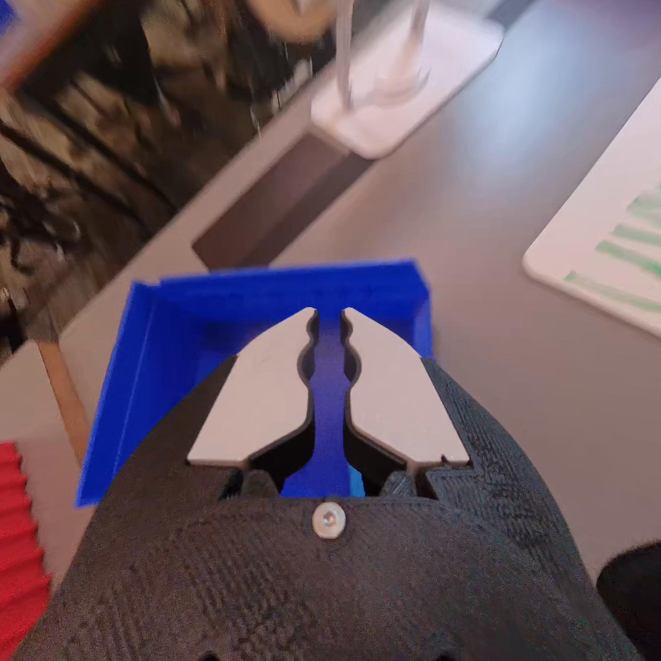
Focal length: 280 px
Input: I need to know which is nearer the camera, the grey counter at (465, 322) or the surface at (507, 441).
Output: Out of the grey counter at (465, 322) and the surface at (507, 441), closest to the camera is the surface at (507, 441).
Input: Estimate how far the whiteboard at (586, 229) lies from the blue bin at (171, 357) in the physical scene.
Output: The direct distance between the blue bin at (171, 357) and the whiteboard at (586, 229) works out to 454 millimeters.
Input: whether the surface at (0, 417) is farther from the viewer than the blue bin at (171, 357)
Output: Yes.
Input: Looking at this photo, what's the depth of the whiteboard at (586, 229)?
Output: The whiteboard at (586, 229) has a depth from the camera of 269 millimeters.
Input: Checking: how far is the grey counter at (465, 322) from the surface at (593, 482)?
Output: The vector from the grey counter at (465, 322) to the surface at (593, 482) has a length of 161 millimeters.
